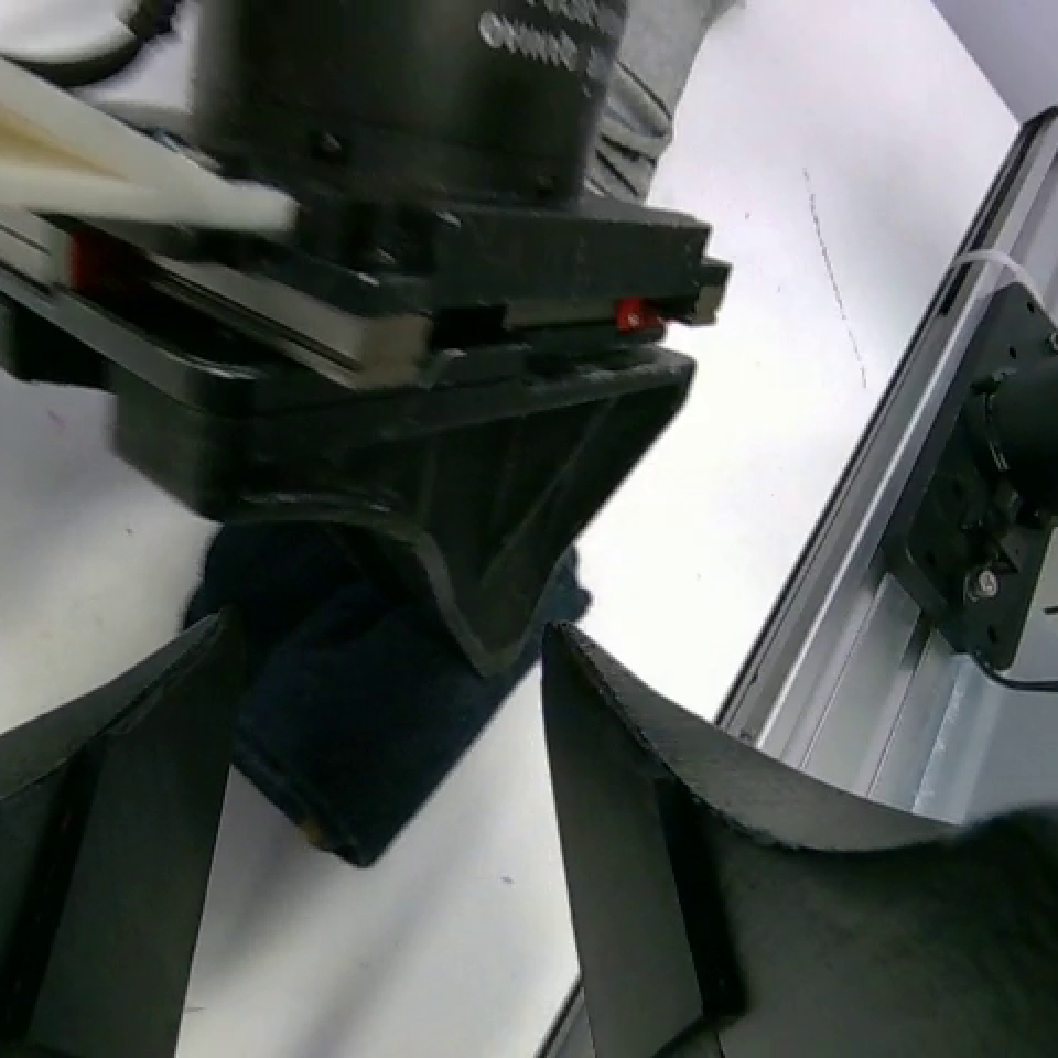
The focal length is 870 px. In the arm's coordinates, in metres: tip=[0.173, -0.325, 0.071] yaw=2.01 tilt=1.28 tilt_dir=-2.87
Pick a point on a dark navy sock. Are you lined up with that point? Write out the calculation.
Dark navy sock: pixel (364, 739)
Going straight down, the gripper lands at: (304, 675)
Offset right in the picture ≈ 0.013 m
Offset up in the picture ≈ -0.013 m
Picture right, in the arm's axes = (cos(yaw), sin(yaw)) = (cos(2.01), sin(2.01)) = (-0.425, 0.905)
Picture up, in the arm's axes = (-sin(yaw), cos(yaw)) = (-0.905, -0.425)
Move = offset right · picture right + offset up · picture up = 0.013 · (-0.425, 0.905) + (-0.013) · (-0.905, -0.425) = (0.006, 0.017) m
Goal = tip + move = (0.173, -0.325) + (0.006, 0.017) = (0.179, -0.308) m
Distance to move = √(0.006² + 0.017²) = 0.018 m
Lined up (within 0.02 m)? 0.018 < 0.02, so yes
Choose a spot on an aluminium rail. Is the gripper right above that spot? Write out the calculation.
Aluminium rail: pixel (869, 532)
Going straight down, the gripper lands at: (304, 675)
Offset right in the picture ≈ 0.221 m
Offset up in the picture ≈ 0.077 m
Picture right, in the arm's axes = (cos(yaw), sin(yaw)) = (cos(2.01), sin(2.01)) = (-0.425, 0.905)
Picture up, in the arm's axes = (-sin(yaw), cos(yaw)) = (-0.905, -0.425)
Move = offset right · picture right + offset up · picture up = 0.221 · (-0.425, 0.905) + 0.077 · (-0.905, -0.425) = (-0.164, 0.167) m
Goal = tip + move = (0.173, -0.325) + (-0.164, 0.167) = (0.009, -0.158) m
Distance to move = √((-0.164)² + 0.167²) = 0.234 m
Lined up (within 0.02 m)? 0.234 ≥ 0.02, so no
